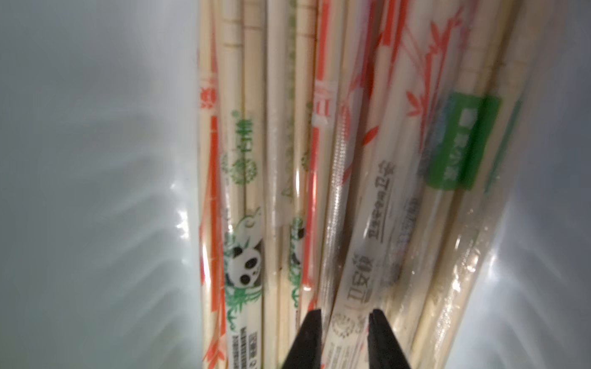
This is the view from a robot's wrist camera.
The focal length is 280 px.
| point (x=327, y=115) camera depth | 0.075 m. |
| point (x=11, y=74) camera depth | 0.073 m. |
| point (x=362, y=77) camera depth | 0.072 m. |
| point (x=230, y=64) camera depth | 0.073 m. |
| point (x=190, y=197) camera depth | 0.123 m. |
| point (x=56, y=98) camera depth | 0.082 m. |
